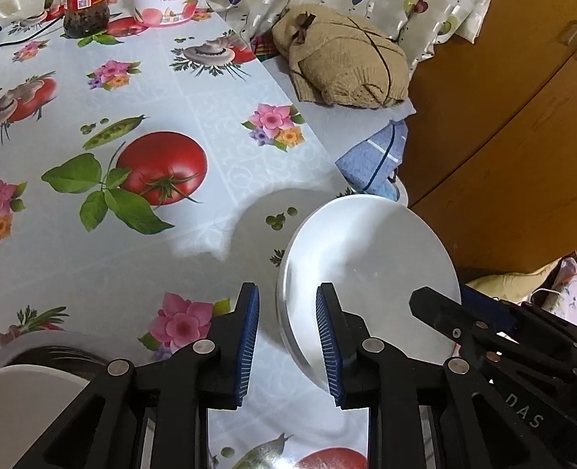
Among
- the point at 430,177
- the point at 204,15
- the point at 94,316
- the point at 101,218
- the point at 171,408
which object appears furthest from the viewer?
the point at 430,177

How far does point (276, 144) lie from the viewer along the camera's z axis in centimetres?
22.5

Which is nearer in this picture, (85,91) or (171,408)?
(171,408)

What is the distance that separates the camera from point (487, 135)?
601mm

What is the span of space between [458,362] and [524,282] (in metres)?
0.87

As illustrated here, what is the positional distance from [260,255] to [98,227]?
10.8cm

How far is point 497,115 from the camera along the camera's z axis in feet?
1.81

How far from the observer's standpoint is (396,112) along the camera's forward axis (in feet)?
1.99

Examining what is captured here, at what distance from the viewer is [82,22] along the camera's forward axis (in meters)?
0.20

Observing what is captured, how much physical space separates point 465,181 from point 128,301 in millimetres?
871

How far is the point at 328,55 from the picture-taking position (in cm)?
41.3

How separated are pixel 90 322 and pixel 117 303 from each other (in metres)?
0.02

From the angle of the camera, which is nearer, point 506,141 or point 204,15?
point 204,15

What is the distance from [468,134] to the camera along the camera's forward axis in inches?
25.65

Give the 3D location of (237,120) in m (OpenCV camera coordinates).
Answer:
(-0.043, -0.096, 0.224)

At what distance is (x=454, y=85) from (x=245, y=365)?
33.35 inches

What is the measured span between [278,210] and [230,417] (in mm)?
139

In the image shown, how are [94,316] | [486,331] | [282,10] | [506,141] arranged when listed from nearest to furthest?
[486,331] < [94,316] < [282,10] < [506,141]

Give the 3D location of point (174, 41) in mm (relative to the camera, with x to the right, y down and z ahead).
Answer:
(-130, -218, 252)

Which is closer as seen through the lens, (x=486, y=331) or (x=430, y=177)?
(x=486, y=331)

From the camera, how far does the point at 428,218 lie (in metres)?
0.89

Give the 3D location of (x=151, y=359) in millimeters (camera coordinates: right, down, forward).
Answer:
(-76, 71, 135)

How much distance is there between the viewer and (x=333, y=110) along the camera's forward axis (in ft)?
1.62
